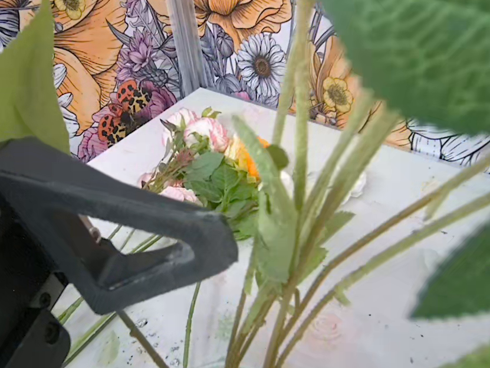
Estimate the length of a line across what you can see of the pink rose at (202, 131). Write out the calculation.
Real span ≈ 7.4 cm
Edges: (186, 127), (229, 138)
Span in pixels = √((229 − 186)² + (138 − 127)²) = 44 px
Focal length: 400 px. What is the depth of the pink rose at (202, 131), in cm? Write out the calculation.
Depth = focal length × real span / span in pixels = 400 × 7.4 / 44 = 67.3 cm
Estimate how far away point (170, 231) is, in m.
0.109
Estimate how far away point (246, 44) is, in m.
0.786
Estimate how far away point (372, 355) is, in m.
0.407
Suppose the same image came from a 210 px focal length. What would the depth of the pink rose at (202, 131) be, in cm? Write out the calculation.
Depth = focal length × real span / span in pixels = 210 × 7.4 / 44 = 35.3 cm
